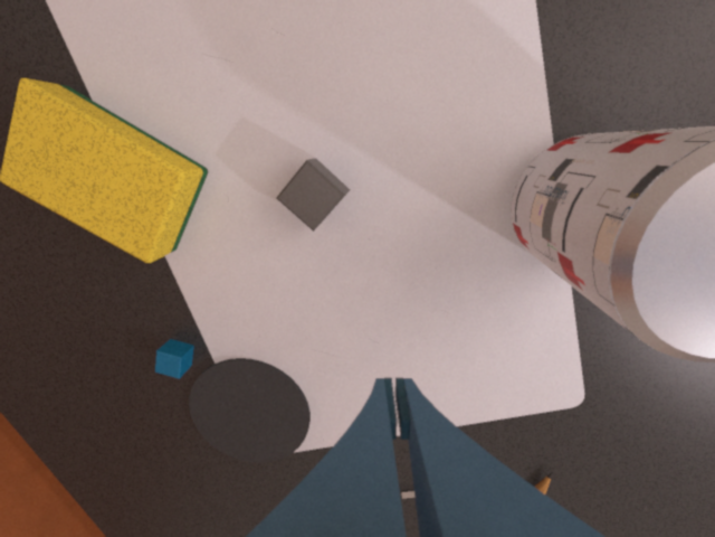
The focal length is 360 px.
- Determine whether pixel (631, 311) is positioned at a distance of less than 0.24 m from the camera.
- Yes
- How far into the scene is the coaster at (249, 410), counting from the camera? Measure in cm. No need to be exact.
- Around 27 cm
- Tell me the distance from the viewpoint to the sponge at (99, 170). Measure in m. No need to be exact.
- Around 0.20 m
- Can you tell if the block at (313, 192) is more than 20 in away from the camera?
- No
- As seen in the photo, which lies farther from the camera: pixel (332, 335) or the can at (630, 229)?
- Pixel (332, 335)
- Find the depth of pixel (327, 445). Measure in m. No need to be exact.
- Around 0.28 m
